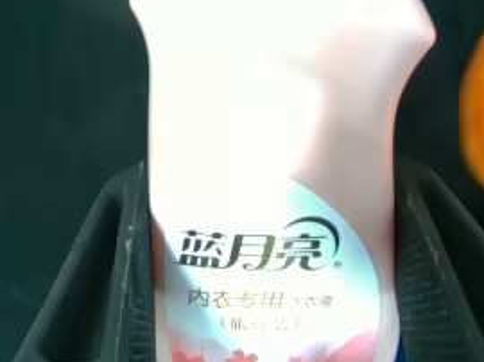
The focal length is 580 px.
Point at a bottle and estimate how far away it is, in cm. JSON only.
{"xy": [284, 18], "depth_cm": 8.7}
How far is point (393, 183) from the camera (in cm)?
10.9
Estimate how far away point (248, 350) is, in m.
0.100
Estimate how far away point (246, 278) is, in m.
0.097
